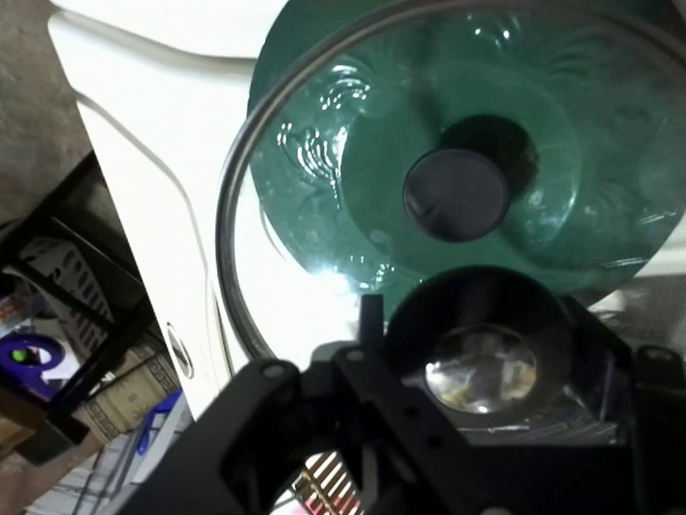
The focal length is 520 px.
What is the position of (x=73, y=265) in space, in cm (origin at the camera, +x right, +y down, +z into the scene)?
(-78.2, 2.4, 158.2)

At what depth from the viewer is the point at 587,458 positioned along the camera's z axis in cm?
8.9

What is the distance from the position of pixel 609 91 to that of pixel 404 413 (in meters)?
0.206

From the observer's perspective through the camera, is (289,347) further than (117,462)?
No

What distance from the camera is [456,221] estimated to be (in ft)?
0.848

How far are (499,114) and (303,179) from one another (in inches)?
4.38

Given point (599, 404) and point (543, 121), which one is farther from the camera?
point (543, 121)

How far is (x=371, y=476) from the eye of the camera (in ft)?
0.340

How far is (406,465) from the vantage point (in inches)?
3.30

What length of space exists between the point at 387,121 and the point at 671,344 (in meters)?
0.245

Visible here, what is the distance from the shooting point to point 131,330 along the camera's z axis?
4.688ft

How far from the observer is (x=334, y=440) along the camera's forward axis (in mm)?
119

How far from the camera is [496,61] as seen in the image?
234mm

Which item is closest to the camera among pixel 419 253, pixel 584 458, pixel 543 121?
pixel 584 458

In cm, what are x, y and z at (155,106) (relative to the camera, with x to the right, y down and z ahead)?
(-11.8, -9.6, 34.1)

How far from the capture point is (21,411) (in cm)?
110.6

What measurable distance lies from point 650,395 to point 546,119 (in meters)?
0.180

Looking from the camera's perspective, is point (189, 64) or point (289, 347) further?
point (289, 347)

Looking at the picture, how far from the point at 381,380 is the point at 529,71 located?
0.184m

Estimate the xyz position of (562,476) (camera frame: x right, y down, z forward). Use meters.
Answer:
(0.036, 0.036, 0.085)

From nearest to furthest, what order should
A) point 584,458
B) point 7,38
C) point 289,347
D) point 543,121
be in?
point 584,458 → point 543,121 → point 289,347 → point 7,38

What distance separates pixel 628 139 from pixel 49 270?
1.619m

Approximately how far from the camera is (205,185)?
1.176 ft
